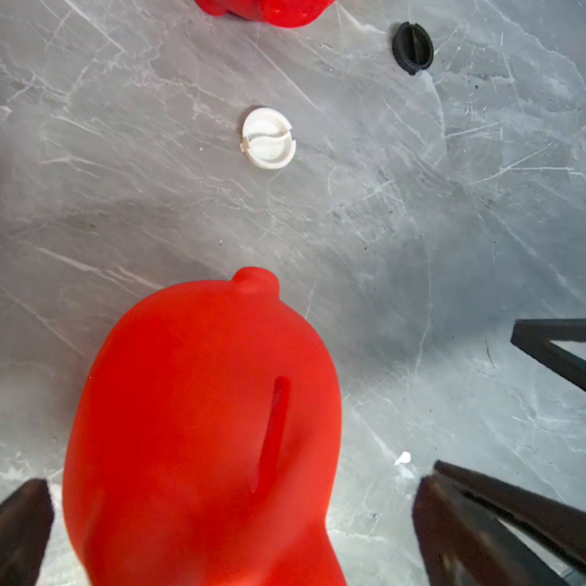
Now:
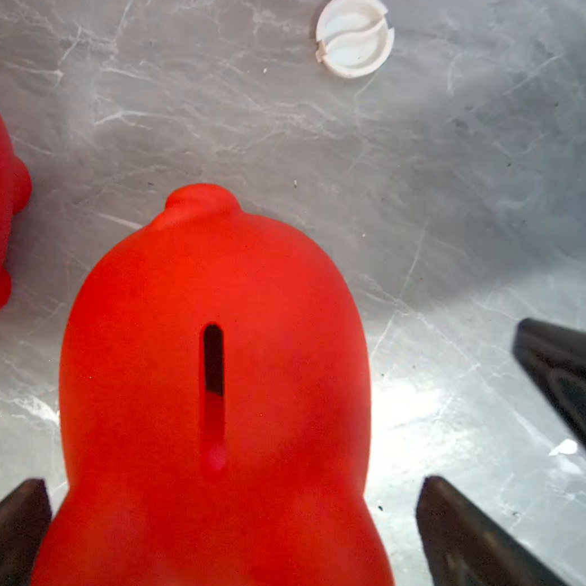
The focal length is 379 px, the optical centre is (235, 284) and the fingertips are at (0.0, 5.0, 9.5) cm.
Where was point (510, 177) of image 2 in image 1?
[365, 257]
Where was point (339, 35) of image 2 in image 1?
[258, 136]
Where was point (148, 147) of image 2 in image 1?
[93, 193]
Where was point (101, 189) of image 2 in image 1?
[41, 224]
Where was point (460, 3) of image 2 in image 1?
[335, 133]
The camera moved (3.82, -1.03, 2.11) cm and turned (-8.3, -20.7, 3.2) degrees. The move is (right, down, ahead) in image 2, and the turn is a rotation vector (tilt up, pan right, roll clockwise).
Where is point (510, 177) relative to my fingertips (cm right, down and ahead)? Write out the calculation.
Match in image 1: (365, 257)
Lens distortion: small
With the camera's turn undone = (365, 257) rotated by (8.3, 20.7, -3.2) degrees = (551, 174)
Disparity in x = 551 - 510 = 41 px
Pixels from centre = 551 - 235 = 316 px
Depth = (focal length * move right - pixels from centre * move ahead) / disparity = (379 * 3.82 - 316 * 2.11) / 41 = (1447.78 - 666.76) / 41 = 781.02 / 41 = 19.0 cm
Right of the camera ≈ 13.8 cm
Down from the camera ≈ -5.1 cm
From the fingertips = (right, down, depth) - fingertips = (13.8, -5.1, 19.0) - (0.0, 5.0, 9.5) = (13.8, -10.1, 9.5) cm
Would the fingertips close on that exact spot? no
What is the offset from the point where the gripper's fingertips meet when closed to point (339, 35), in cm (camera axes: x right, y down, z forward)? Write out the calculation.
Match in image 1: (258, 136)
Lens distortion: small
With the camera's turn undone = (258, 136) rotated by (8.3, 20.7, -3.2) degrees = (401, 44)
Disparity in x = 401 - 339 = 62 px
Pixels from centre = 401 - 235 = 166 px
Depth = (focal length * move right - pixels from centre * move ahead) / disparity = (379 * 3.82 - 166 * 2.11) / 62 = (1447.78 - 350.26) / 62 = 1097.52 / 62 = 17.7 cm
Right of the camera ≈ 4.8 cm
Down from the camera ≈ -10.9 cm
From the fingertips = (right, down, depth) - fingertips = (4.8, -10.9, 17.7) - (0.0, 5.0, 9.5) = (4.8, -15.9, 8.2) cm
Would the fingertips close on that exact spot? no
